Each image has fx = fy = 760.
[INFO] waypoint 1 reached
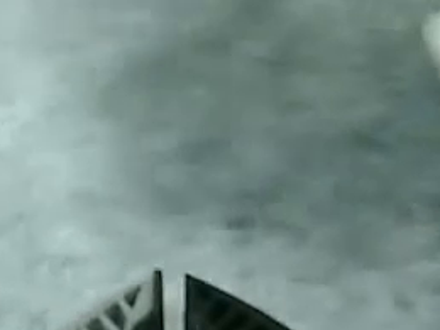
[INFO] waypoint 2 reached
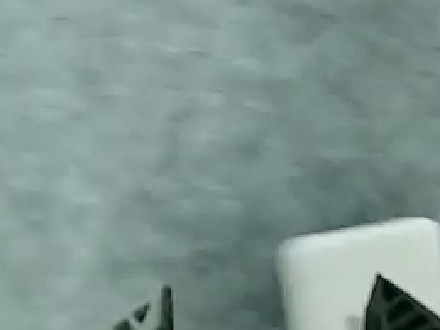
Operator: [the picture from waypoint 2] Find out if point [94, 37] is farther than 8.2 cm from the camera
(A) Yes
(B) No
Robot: (A) Yes
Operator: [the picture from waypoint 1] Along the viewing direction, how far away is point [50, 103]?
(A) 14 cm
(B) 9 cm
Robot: (A) 14 cm
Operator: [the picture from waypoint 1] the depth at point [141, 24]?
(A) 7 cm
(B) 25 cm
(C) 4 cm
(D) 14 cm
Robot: (D) 14 cm
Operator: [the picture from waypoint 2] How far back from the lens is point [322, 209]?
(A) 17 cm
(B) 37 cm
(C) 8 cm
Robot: (A) 17 cm
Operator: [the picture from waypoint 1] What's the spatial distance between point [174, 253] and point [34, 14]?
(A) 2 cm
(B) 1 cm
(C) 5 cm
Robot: (C) 5 cm
